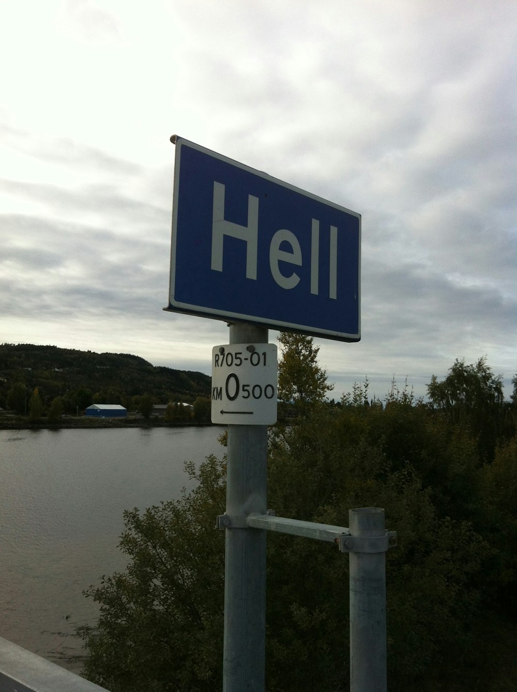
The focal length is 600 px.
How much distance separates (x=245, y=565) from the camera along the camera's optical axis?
2.20m

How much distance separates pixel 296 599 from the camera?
10.1 m

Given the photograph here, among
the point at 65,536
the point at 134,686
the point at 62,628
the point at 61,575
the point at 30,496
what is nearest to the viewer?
the point at 134,686

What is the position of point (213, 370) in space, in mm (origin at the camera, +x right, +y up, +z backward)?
(-183, -98, -2436)

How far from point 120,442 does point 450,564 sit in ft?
231

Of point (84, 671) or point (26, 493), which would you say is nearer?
point (84, 671)

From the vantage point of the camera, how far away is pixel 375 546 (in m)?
1.74

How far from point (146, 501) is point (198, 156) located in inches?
1438

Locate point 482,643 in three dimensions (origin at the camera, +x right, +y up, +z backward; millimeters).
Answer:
(6116, -8131, -16438)

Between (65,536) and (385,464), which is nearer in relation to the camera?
(385,464)

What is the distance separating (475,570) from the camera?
1440cm

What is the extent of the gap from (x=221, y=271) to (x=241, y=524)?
927 millimetres

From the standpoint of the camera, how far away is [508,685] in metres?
14.5

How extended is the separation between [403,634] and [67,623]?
605 inches

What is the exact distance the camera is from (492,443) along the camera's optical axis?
32.8 meters

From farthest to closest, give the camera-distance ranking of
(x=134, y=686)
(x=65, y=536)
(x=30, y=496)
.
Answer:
1. (x=30, y=496)
2. (x=65, y=536)
3. (x=134, y=686)

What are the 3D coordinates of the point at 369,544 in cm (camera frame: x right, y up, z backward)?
(32, -58, -175)

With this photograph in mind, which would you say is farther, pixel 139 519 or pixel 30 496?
pixel 30 496

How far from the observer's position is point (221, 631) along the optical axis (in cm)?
961

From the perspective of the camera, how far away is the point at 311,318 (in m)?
2.50

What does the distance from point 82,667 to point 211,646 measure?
10.2 metres

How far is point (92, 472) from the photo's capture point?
51406 millimetres

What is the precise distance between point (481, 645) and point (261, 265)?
57.1ft
